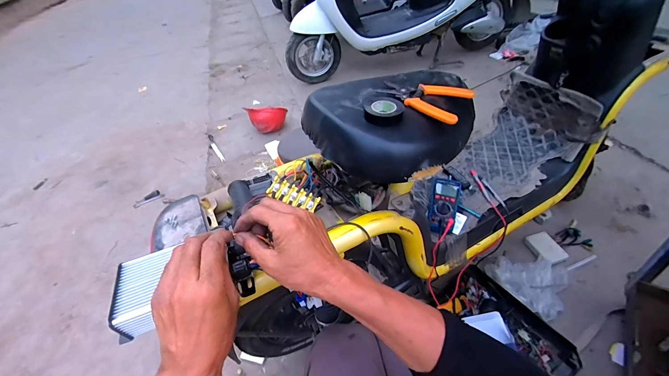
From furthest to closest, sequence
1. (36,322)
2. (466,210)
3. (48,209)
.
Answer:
(48,209)
(36,322)
(466,210)

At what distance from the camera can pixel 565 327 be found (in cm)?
83.9

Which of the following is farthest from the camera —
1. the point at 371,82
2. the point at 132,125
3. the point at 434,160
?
the point at 132,125

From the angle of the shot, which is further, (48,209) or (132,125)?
(132,125)

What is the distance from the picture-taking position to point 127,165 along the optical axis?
5.380 ft

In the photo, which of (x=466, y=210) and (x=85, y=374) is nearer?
(x=466, y=210)

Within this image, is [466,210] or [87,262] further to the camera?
[87,262]

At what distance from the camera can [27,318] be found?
107.7cm

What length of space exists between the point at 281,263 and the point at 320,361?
0.252 meters

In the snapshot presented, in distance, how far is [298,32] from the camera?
5.822 feet

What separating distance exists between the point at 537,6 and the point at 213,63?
2.295m

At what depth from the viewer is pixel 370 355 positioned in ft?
1.559

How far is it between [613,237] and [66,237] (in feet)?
7.160

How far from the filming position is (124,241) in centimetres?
125.2

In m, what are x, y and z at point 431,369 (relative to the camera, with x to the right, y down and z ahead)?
(0.102, 0.191, 0.313)

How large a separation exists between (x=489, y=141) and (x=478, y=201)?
0.265 meters

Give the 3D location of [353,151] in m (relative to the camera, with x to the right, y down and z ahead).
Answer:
(0.030, -0.056, 0.457)

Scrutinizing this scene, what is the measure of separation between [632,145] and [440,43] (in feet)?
3.510

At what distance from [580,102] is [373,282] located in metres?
0.772

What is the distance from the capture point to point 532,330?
2.740 ft

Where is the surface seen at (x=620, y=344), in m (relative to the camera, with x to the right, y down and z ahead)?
(0.748, 0.408, 0.775)

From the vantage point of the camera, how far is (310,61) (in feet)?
6.198

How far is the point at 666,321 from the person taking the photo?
779 mm
